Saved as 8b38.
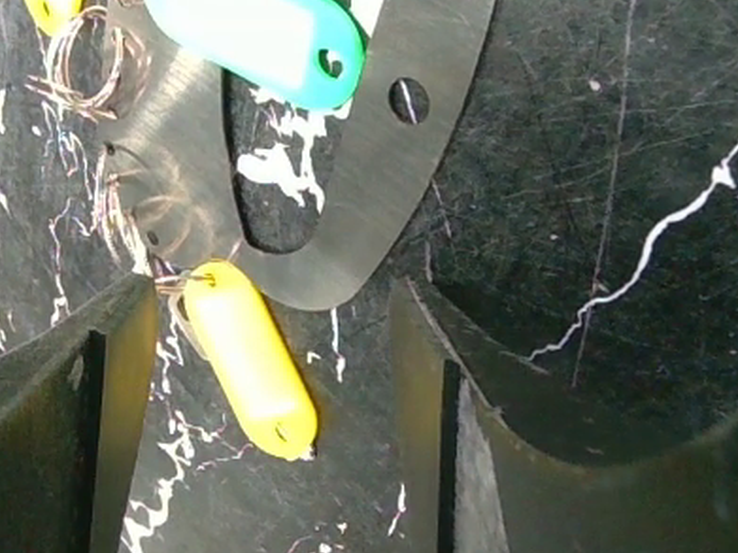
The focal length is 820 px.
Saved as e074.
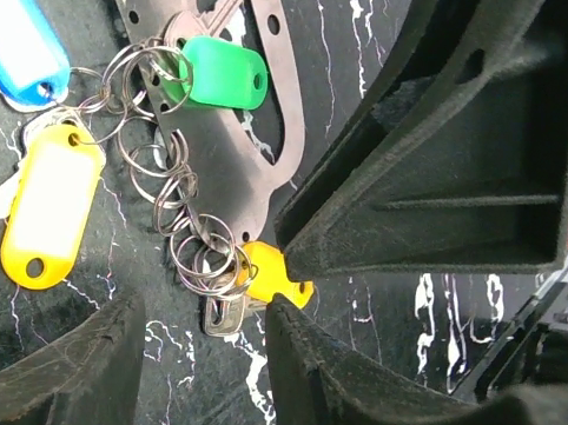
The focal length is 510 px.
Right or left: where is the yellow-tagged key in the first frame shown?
Left
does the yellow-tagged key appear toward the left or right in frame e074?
Left
